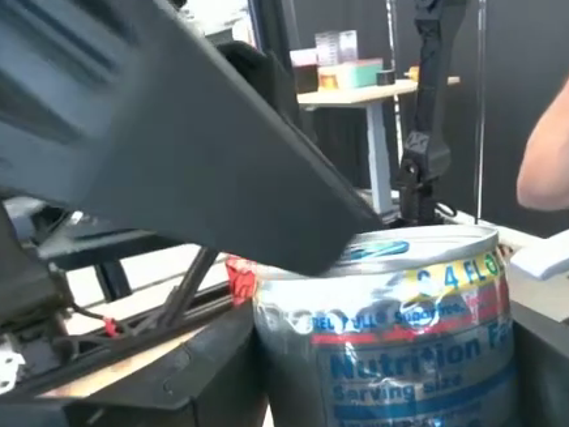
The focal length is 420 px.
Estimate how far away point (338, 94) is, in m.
2.30
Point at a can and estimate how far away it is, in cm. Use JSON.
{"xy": [385, 333], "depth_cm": 6.8}
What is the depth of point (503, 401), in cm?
7.6
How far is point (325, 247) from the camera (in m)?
0.07
